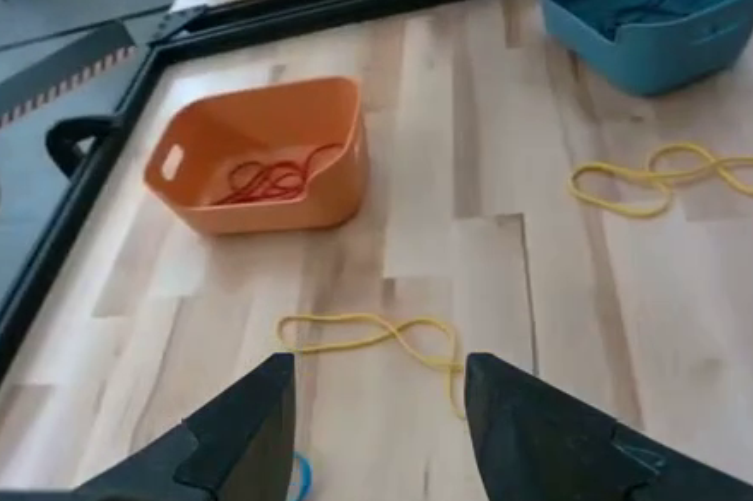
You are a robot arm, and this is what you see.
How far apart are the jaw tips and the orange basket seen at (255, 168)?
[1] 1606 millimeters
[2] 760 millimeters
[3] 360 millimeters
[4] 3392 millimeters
3
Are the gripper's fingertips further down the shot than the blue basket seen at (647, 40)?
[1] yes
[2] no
1
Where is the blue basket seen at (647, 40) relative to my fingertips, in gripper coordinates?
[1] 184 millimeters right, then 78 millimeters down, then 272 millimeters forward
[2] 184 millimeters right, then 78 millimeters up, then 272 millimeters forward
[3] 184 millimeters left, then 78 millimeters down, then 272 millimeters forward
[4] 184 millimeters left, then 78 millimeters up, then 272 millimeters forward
2
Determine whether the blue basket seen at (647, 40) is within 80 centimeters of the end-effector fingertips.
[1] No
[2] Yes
2
